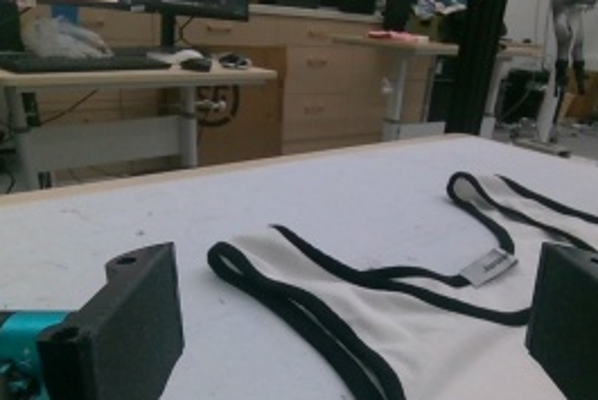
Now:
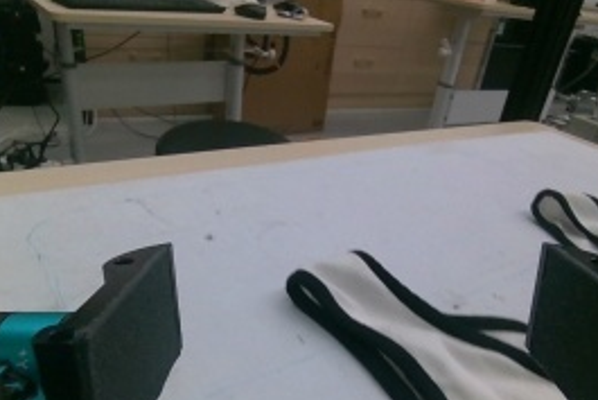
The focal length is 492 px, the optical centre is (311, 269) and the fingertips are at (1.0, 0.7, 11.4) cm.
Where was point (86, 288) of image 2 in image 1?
[19, 278]
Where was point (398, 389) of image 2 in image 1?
[309, 329]
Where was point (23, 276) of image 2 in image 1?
out of view
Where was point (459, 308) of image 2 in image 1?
[372, 267]
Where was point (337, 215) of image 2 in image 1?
[265, 209]
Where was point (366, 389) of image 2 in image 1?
[279, 331]
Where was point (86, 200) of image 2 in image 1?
[23, 214]
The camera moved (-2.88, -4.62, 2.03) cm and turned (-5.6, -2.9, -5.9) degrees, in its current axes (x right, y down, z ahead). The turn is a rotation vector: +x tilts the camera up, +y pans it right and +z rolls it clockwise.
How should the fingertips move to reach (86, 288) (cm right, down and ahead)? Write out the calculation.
Match in image 1: (19, 278)
Lens distortion: small
Corrected for the turn = (19, 278) rotated by (5.6, 2.9, 5.9) degrees = (53, 202)
Disparity in y = 202 - 288 = -86 px
Pixels from centre = 202 - 269 = -67 px
Depth = (focal length · move down - pixels from centre · move ahead) / disparity = (492 · (-4.62) - (-67) · 2.03) / (-86) = (-2273.04 - (-136.01)) / (-86) = -2137.03 / (-86) = 24.8 cm
Right of the camera = (x - centre x) · depth / focal length = (86 - 311) · 24.8 / 492 = -11.3 cm
Down from the camera = (y - centre y) · depth / focal length = (288 - 269) · 24.8 / 492 = 1.0 cm
Offset = (right, down, depth) - fingertips = (-11.3, 1.0, 24.8) - (1.0, 0.7, 11.4) = (-12.3, 0.3, 13.4) cm
Between the fingers? no
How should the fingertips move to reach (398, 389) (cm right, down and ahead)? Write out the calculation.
Match in image 1: (309, 329)
Lens distortion: small
Corrected for the turn = (309, 329) rotated by (5.6, 2.9, 5.9) degrees = (330, 281)
Disparity in y = 281 - 389 = -108 px
Pixels from centre = 281 - 269 = 12 px
Depth = (focal length · move down - pixels from centre · move ahead) / disparity = (492 · (-4.62) - 12 · 2.03) / (-108) = (-2273.04 - 24.36) / (-108) = -2297.4 / (-108) = 21.3 cm
Right of the camera = (x - centre x) · depth / focal length = (398 - 311) · 21.3 / 492 = 3.8 cm
Down from the camera = (y - centre y) · depth / focal length = (389 - 269) · 21.3 / 492 = 5.2 cm
Offset = (right, down, depth) - fingertips = (3.8, 5.2, 21.3) - (1.0, 0.7, 11.4) = (2.8, 4.5, 9.9) cm
Between the fingers? no
